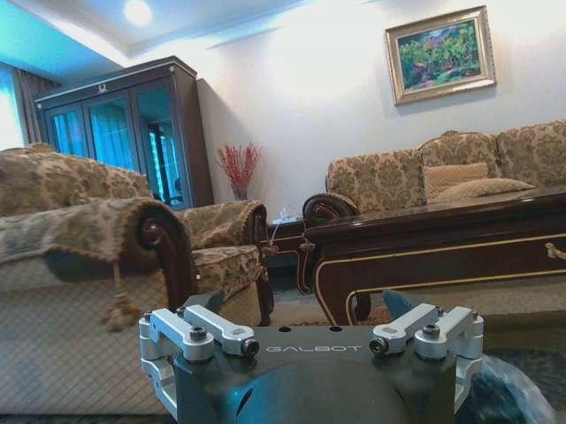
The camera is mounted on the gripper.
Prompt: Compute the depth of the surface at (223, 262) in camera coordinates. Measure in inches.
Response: approx. 51.2 inches

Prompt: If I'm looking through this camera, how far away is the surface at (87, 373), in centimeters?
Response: approx. 104.3 centimeters

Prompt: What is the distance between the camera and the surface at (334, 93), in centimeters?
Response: approx. 315.9 centimeters

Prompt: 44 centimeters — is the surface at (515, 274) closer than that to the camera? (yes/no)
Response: no

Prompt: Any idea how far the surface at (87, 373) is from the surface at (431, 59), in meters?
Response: approx. 3.199 meters

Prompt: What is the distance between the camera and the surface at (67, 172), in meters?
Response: approx. 1.493 meters

